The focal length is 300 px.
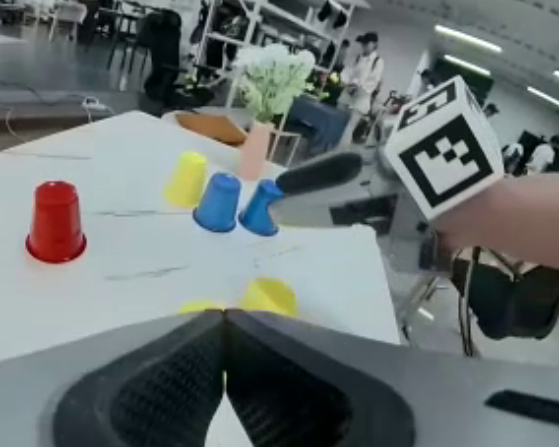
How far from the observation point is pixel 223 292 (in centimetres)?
36.8

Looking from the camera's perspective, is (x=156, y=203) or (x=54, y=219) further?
(x=156, y=203)

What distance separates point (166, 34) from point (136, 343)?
282.6 centimetres

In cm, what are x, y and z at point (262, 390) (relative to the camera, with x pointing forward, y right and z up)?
(9.4, -0.4, -5.5)

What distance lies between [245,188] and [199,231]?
20.0cm

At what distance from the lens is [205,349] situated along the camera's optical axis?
0.098 metres

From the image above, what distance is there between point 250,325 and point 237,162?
0.637m

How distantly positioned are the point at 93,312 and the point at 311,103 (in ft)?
9.651

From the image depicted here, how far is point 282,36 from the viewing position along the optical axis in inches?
119.71

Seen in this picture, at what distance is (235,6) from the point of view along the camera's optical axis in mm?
2431

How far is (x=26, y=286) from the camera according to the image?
0.246m

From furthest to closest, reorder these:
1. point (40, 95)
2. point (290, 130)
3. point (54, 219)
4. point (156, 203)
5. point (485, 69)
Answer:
point (485, 69) → point (290, 130) → point (40, 95) → point (156, 203) → point (54, 219)

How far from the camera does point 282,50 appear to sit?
0.563 metres

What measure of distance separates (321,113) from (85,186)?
2.703 m

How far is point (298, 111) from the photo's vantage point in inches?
112.80

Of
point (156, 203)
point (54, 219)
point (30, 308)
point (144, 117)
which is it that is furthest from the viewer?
point (144, 117)

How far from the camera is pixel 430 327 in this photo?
1.707 m

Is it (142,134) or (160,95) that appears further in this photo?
(160,95)

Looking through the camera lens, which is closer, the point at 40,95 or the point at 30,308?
the point at 30,308

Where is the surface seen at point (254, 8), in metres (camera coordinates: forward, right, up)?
(2.286, -0.161, 1.959)

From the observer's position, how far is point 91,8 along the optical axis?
3.484 m

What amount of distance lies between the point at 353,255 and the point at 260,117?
0.335 metres

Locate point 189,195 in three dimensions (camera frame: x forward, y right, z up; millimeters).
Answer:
(477, -148, 44)
